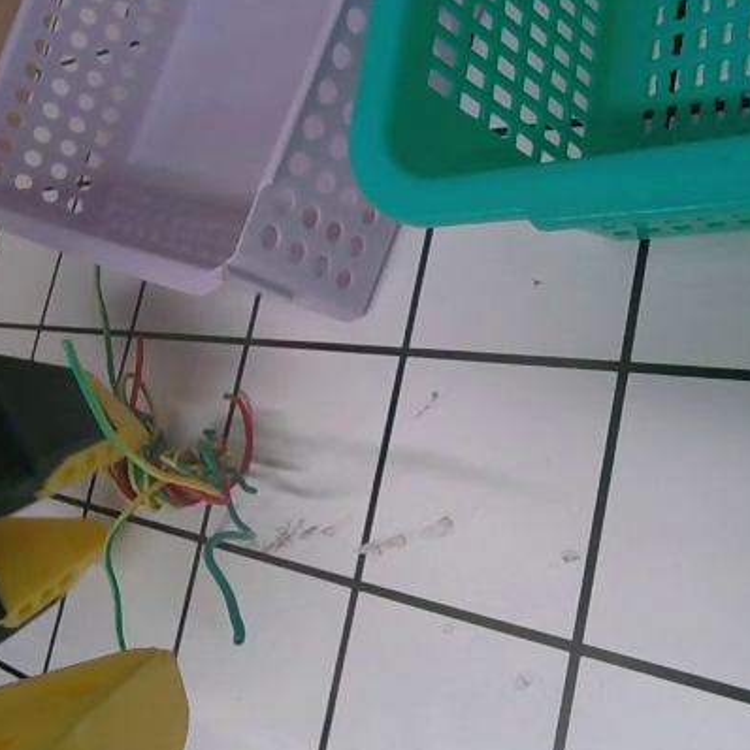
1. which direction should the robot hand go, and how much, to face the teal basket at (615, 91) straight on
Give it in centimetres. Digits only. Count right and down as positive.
5.3, -5.5
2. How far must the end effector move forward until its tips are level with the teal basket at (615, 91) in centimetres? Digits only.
24.1
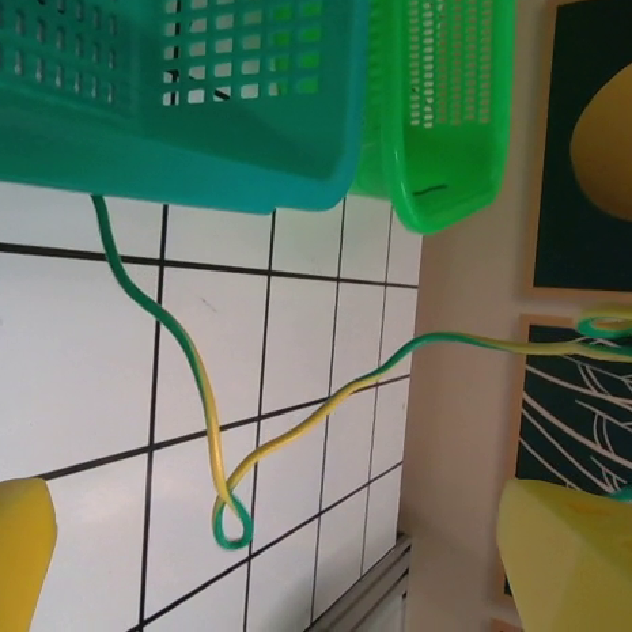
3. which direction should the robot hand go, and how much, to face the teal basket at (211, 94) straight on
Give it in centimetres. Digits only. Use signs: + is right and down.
-2.8, -5.1
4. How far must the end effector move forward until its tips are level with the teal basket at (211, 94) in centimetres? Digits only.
19.3
